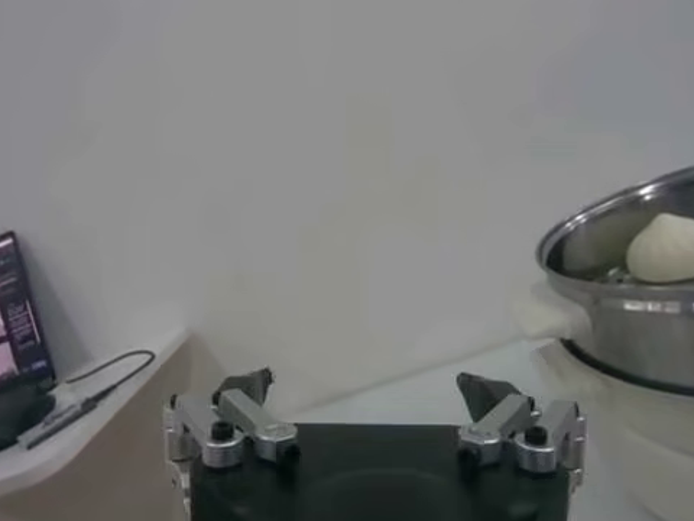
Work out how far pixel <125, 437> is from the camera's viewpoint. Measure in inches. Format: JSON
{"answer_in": 33}
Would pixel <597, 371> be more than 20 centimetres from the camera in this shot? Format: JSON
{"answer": true}
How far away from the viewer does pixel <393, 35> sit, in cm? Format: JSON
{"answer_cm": 66}
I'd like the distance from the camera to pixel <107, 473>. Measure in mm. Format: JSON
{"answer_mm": 852}
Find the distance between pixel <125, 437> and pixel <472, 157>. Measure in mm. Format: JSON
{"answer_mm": 750}
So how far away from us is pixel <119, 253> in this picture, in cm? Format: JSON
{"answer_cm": 76}
